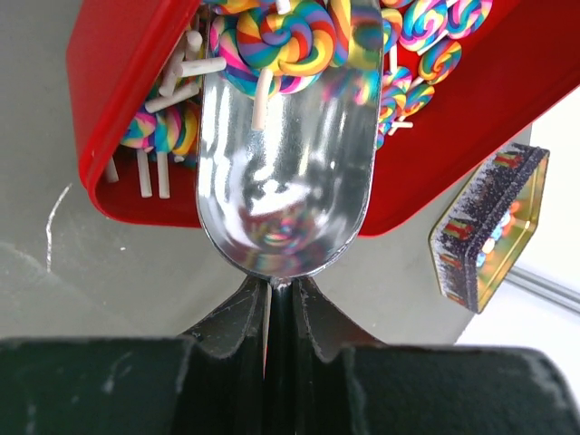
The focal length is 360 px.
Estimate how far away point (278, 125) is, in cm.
11.6
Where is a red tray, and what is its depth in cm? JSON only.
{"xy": [518, 67], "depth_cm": 19.1}
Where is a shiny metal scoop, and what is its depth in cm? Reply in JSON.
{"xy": [285, 189], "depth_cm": 12.0}
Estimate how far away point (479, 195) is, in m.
0.406
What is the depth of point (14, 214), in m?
0.138
